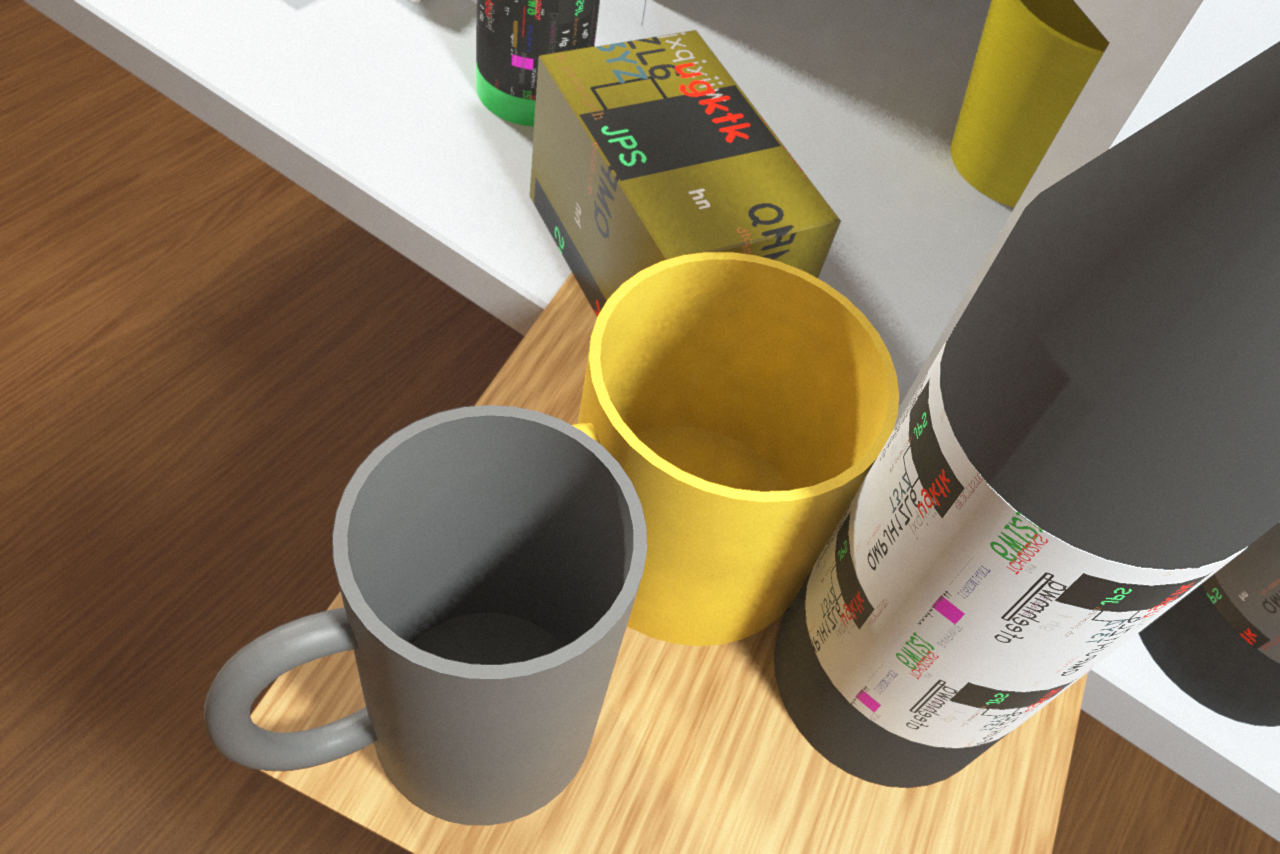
- pixel x=1023, y=669 range from camera: 0.248 m.
- depth reading for the box at x=663, y=165: 0.371 m.
- the mug at x=468, y=585 z distance from camera: 0.320 m.
- distance the mug at x=468, y=585 to the box at x=663, y=165: 0.163 m.
- pixel x=846, y=635/pixel x=960, y=527 closer to camera: Pixel x=960, y=527.
- closest between pixel x=382, y=41 and pixel x=1159, y=236: Pixel x=1159, y=236.
- pixel x=501, y=174 / pixel x=382, y=41 distance: 0.107 m.
